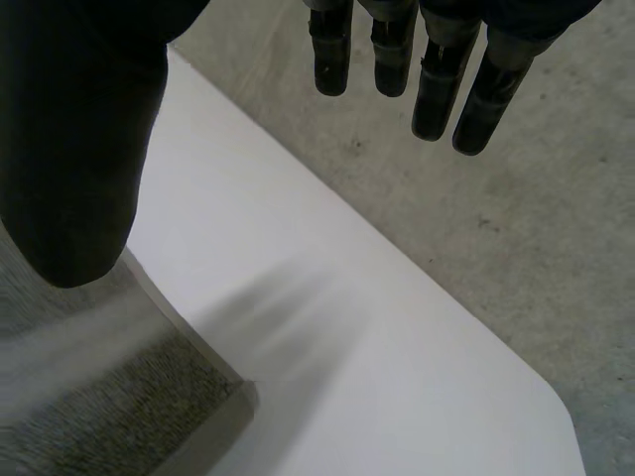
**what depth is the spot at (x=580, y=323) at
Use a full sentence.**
Looking through the camera, the spot at (x=580, y=323) is about 49.3 cm away.

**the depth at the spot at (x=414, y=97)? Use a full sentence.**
The spot at (x=414, y=97) has a depth from the camera of 51.7 cm.

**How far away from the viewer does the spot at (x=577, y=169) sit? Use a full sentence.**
The distance from the camera to the spot at (x=577, y=169) is 45.8 cm.

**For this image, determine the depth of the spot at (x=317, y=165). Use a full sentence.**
The distance between the lens and the spot at (x=317, y=165) is 59.6 cm.

